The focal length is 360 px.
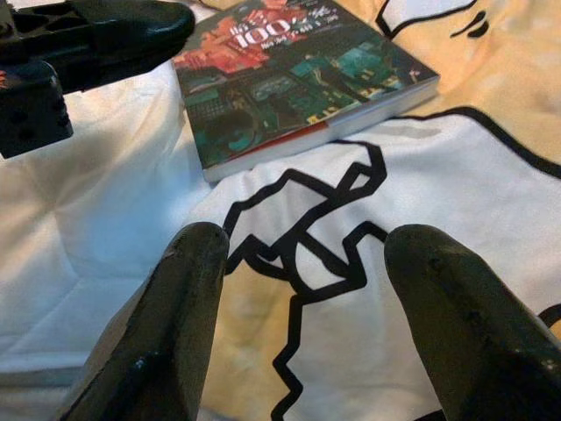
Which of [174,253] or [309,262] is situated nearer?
[174,253]

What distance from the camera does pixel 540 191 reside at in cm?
14.9

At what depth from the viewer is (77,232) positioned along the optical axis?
194 mm

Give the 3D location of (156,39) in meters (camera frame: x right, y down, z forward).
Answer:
(-0.053, -0.072, 0.151)

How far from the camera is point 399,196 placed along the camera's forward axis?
0.527ft

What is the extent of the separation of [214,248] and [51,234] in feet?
0.498

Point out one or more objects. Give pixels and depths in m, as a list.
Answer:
- book (298, 79): 0.225 m

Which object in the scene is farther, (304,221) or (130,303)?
(304,221)

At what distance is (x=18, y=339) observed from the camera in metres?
0.183

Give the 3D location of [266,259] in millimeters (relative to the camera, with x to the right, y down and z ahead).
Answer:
(-7, 24, 163)

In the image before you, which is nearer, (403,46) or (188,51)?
(403,46)

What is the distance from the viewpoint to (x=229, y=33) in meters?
0.291

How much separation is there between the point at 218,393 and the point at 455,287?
0.138 m

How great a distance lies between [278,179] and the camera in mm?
178

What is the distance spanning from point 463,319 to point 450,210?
0.101 meters

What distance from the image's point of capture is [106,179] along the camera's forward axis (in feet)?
0.682

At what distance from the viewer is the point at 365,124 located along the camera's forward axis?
0.636 ft
